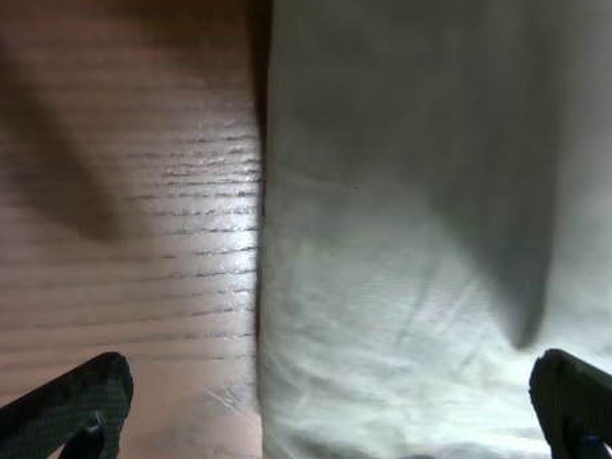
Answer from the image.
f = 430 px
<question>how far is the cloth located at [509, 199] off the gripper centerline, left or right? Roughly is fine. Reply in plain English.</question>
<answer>The left/right gap between the gripper fingers and the cloth located at [509, 199] measures 6 cm to the right.</answer>
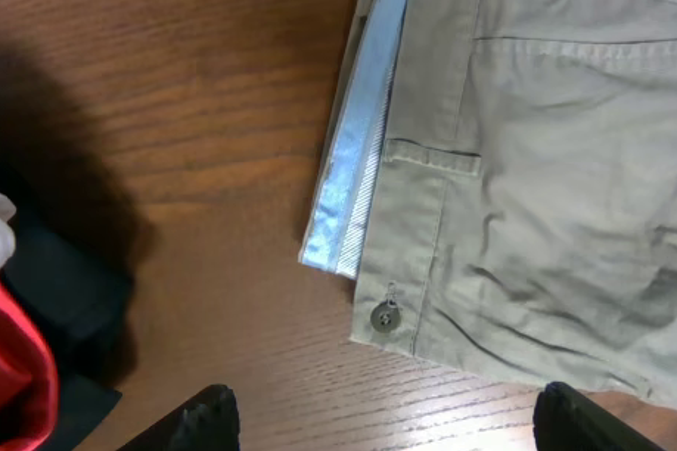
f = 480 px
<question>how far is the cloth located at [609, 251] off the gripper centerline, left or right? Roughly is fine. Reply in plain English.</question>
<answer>The left/right gap between the gripper fingers and the cloth located at [609, 251] measures 13 cm to the right.</answer>
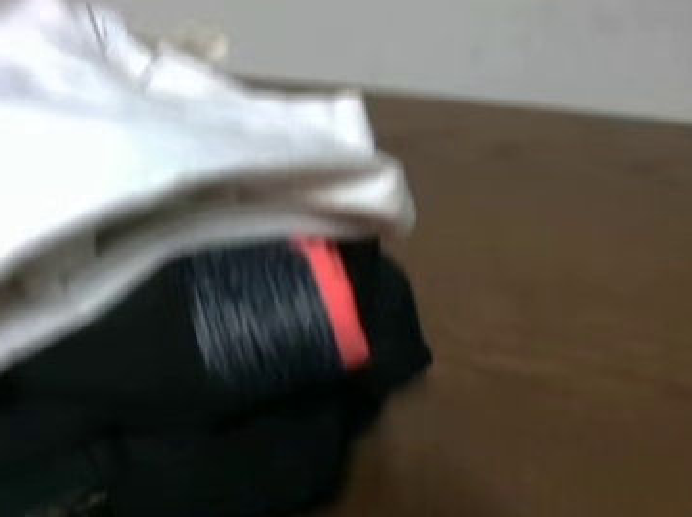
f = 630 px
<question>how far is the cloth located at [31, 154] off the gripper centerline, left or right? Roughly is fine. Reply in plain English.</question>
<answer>The left/right gap between the gripper fingers and the cloth located at [31, 154] measures 10 cm to the left.</answer>
